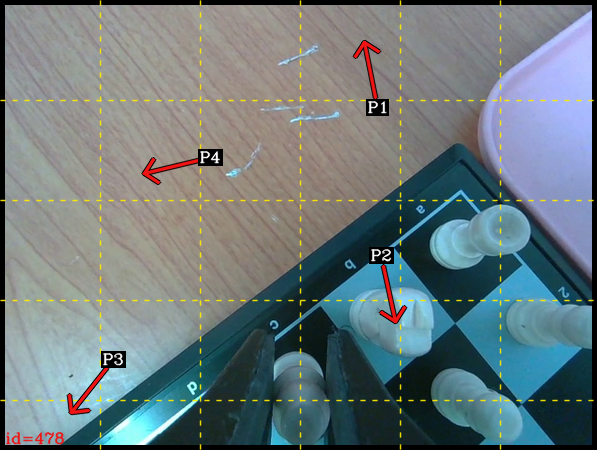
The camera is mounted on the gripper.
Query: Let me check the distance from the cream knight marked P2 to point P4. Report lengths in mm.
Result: 113
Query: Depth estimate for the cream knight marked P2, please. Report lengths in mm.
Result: 83
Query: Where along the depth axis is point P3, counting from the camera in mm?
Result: 126
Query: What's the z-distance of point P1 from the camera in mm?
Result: 157
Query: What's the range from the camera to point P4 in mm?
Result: 144
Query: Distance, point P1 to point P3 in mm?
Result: 186
